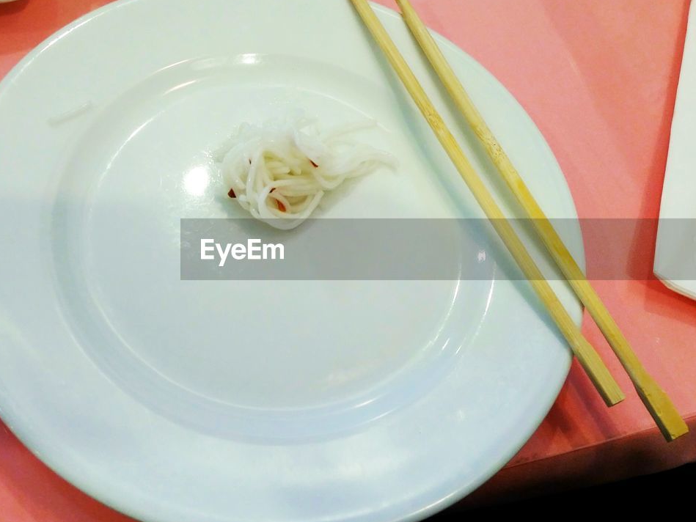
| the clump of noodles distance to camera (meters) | 0.280 |
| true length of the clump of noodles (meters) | 0.068 |
